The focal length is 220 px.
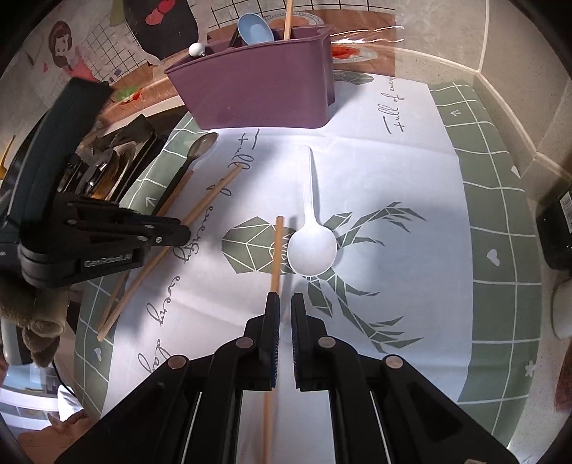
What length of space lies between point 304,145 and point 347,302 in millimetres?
155

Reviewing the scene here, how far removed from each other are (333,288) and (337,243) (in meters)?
0.03

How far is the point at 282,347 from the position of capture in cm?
13.5

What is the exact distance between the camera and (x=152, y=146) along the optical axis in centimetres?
28.0

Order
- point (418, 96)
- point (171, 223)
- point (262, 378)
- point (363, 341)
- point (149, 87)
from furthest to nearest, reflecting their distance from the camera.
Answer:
point (149, 87)
point (418, 96)
point (171, 223)
point (363, 341)
point (262, 378)

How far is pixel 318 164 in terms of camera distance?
0.631 ft

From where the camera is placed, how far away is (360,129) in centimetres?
20.3

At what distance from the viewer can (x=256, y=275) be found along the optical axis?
16.1cm

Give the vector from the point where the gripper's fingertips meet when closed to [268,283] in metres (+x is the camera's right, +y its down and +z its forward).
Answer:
(-0.013, -0.007, 0.027)

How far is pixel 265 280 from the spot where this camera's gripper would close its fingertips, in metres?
0.03

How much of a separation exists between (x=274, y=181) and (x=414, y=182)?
128 mm

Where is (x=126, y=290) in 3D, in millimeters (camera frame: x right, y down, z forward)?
(-160, 48, 176)

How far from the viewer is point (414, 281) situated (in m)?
0.13

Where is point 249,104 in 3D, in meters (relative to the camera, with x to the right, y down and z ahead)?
(-0.039, -0.151, 0.205)

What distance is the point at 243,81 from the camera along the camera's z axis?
0.577ft

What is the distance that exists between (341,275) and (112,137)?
61.6cm

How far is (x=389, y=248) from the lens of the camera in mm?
148

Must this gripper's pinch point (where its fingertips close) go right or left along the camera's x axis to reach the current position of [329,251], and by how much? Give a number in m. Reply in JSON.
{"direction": "right", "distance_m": 0.029}

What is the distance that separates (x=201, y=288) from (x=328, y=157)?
162 millimetres

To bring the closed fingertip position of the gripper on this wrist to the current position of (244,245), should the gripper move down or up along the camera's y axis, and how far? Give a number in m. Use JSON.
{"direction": "up", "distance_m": 0.034}

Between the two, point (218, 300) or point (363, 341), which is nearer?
point (363, 341)

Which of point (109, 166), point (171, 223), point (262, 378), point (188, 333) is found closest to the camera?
point (262, 378)

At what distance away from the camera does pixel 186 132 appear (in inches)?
10.23

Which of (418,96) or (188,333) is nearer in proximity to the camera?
(188,333)

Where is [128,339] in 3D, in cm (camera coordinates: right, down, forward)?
(-15.1, 9.4, 15.7)

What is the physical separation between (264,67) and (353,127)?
0.11m
